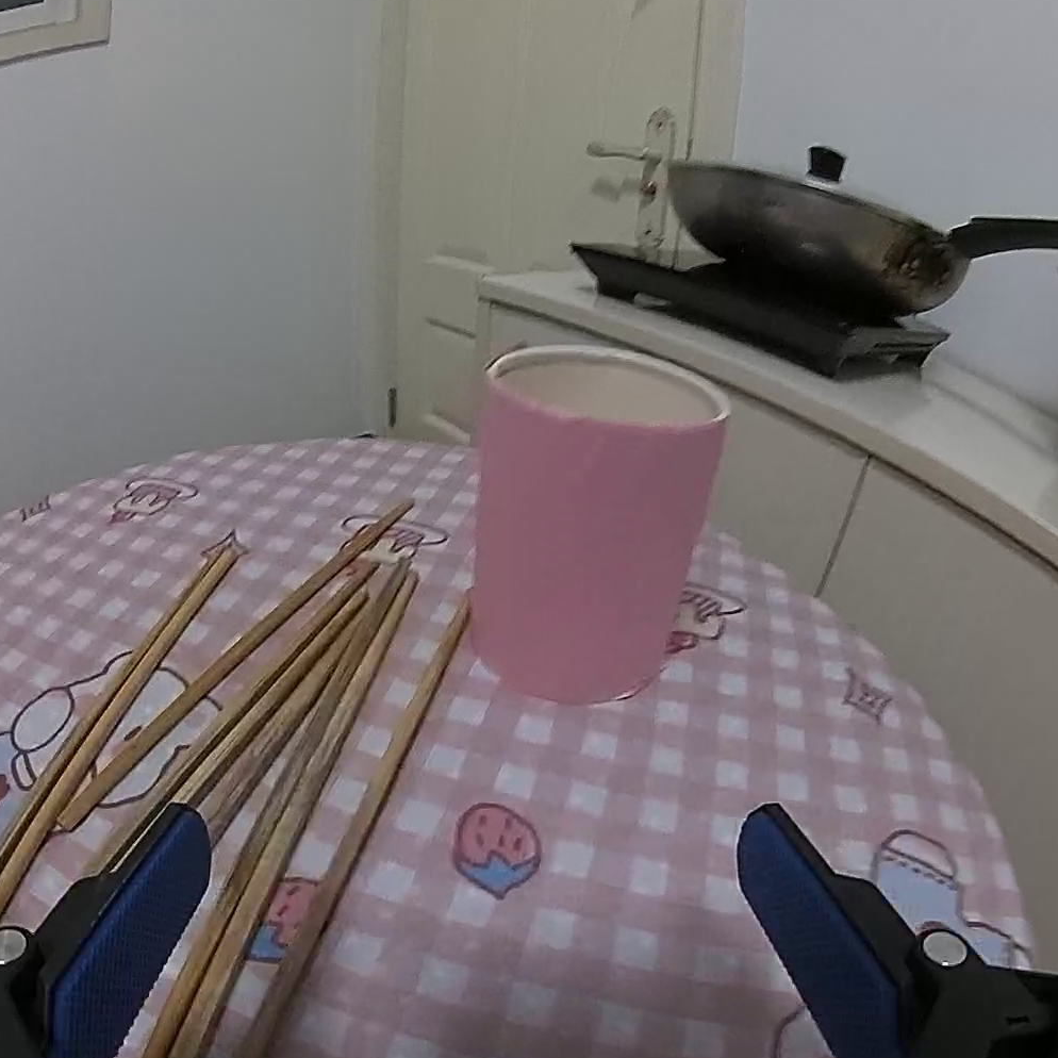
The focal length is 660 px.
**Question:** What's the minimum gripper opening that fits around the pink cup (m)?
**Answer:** I'd put it at 0.075 m.

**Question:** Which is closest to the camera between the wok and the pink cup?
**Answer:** Looks like the pink cup.

